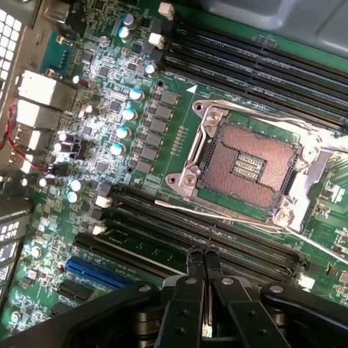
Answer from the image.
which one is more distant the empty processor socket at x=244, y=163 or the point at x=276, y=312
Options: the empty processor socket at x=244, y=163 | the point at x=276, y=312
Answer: the empty processor socket at x=244, y=163
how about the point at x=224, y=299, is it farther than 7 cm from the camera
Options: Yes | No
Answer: Yes
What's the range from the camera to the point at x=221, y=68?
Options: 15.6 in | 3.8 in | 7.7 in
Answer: 7.7 in
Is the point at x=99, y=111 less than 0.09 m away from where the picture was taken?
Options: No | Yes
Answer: No
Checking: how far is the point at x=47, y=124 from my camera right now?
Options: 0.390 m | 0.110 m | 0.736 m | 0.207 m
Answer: 0.207 m
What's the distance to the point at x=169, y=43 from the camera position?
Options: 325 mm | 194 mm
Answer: 194 mm
